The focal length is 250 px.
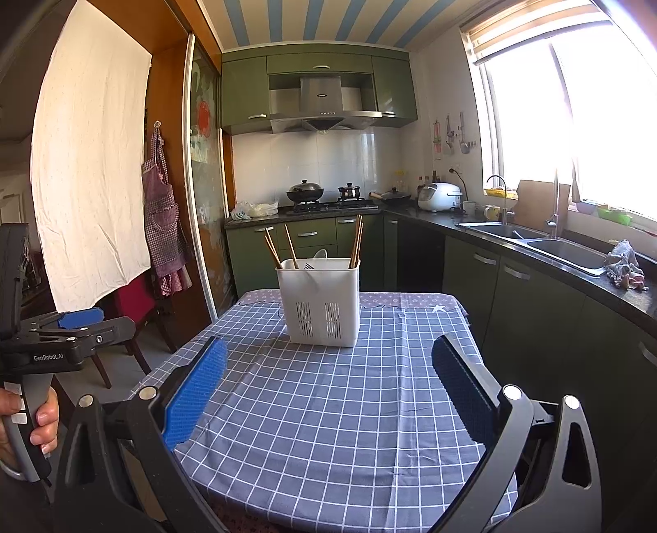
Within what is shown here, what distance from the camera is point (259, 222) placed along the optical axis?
1890 mm

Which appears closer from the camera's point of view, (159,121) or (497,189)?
(159,121)

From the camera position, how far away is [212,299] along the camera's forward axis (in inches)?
56.72

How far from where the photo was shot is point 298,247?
6.537 ft

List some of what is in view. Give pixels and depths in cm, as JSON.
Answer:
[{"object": "caddy", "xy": [320, 304], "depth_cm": 43.9}, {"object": "fork", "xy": [309, 267], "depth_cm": 43.6}]

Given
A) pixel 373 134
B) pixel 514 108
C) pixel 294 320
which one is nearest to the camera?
pixel 294 320

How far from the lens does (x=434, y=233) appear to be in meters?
1.269

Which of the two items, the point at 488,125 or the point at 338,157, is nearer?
the point at 488,125

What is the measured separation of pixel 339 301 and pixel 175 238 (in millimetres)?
1243

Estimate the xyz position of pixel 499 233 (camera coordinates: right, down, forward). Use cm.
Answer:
(93.3, -19.8, 112.0)

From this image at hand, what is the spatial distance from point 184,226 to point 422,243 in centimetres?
139.5

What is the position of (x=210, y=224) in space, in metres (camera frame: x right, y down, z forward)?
(-0.793, -0.318, 1.579)

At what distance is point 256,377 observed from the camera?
39.4 centimetres

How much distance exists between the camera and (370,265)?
214.3 centimetres

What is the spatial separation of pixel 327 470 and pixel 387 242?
188.6 centimetres

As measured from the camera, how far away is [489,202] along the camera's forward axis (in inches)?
55.94

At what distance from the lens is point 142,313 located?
4.009 ft

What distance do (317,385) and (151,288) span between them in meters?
1.506
